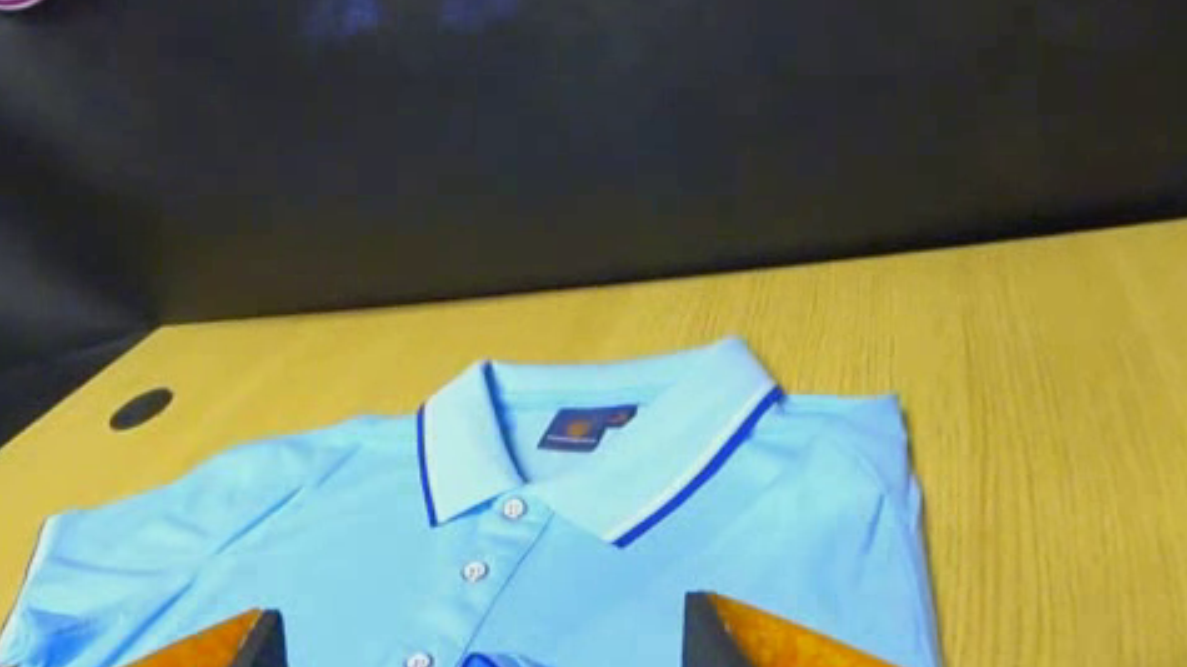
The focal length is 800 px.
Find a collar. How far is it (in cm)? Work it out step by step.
Pixel: (693, 388)
Edge pixels: (421, 464), (745, 434)
Size in pixels = sqrt((745 - 421)^2 + (464 - 434)^2) = 325 px
Physical size ≈ 14.4 cm
Depth = focal length * physical size / size in pixels = 800 * 14.4 / 325 = 35.4 cm
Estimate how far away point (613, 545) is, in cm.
28.0
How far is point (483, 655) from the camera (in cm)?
22.7
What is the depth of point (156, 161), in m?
0.55
